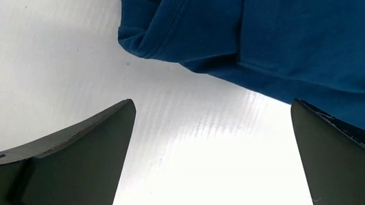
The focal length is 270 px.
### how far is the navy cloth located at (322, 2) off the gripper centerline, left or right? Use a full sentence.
To line the gripper up with the navy cloth located at (322, 2), it needs to move 7.6 cm right.

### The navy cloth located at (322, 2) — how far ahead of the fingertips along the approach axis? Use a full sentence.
The forward offset of the navy cloth located at (322, 2) from the gripper's fingertips along the approach axis is 7.4 cm.

